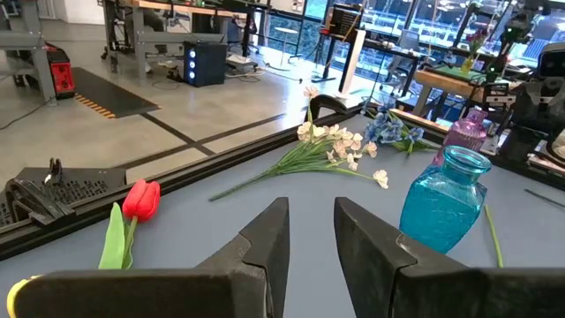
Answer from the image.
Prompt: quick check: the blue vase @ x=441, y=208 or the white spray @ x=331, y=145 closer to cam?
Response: blue vase

